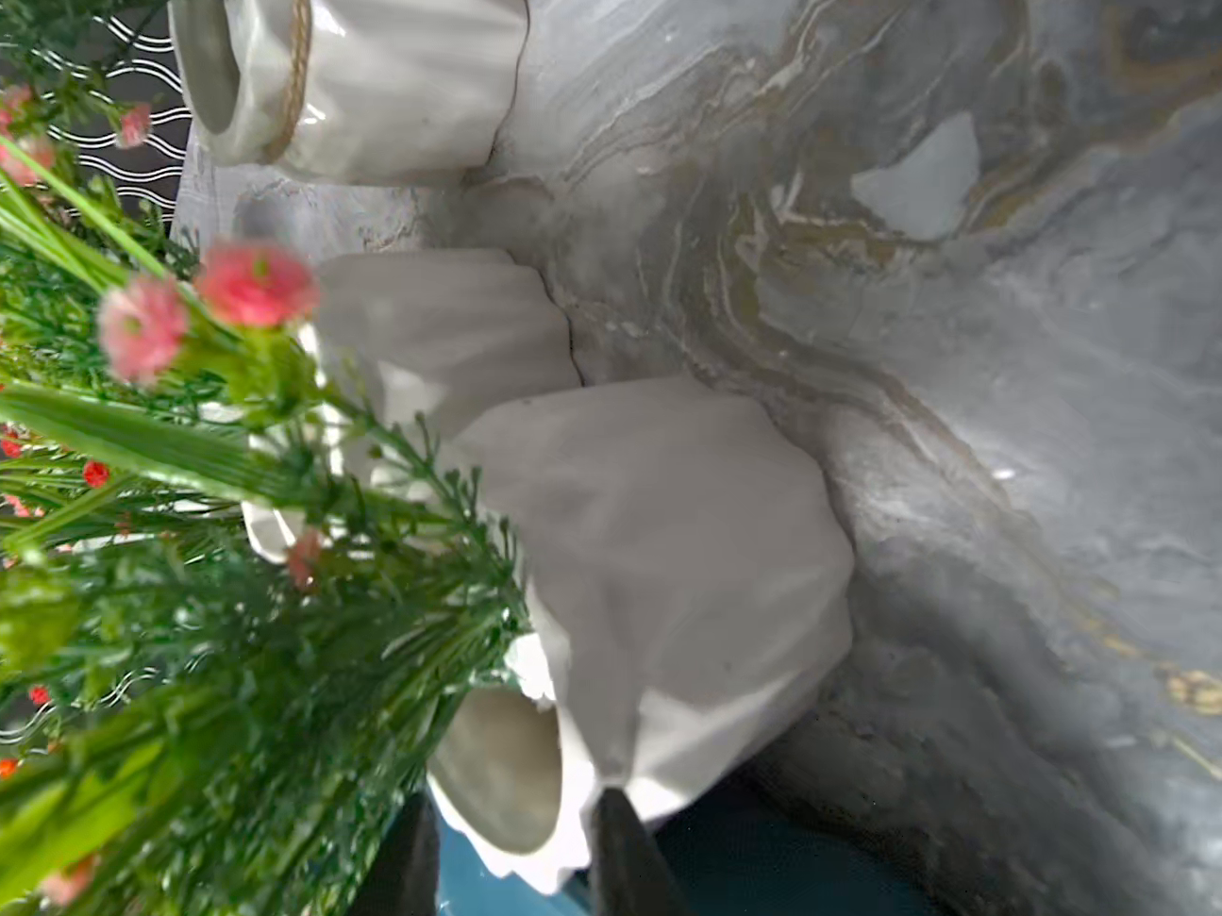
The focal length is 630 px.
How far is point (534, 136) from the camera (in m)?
0.190
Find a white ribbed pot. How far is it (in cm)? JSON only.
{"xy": [417, 7], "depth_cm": 16.4}
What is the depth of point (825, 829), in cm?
15.6
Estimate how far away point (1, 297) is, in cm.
13.8
